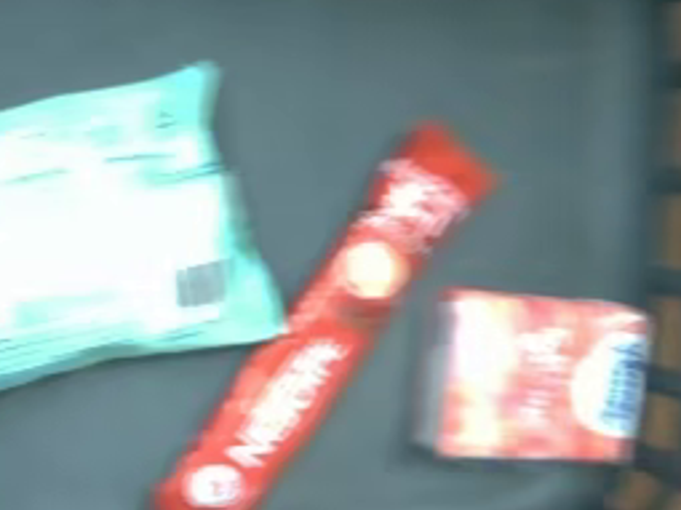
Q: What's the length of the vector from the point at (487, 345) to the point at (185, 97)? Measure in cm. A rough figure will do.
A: 12 cm.
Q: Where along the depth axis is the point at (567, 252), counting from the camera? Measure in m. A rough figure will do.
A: 0.31 m.
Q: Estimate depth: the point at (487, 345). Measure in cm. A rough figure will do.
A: 28 cm.
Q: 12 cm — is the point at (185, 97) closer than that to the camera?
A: No.
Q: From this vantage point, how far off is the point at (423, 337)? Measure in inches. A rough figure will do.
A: 12 in.
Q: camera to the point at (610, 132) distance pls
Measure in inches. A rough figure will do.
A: 12 in.
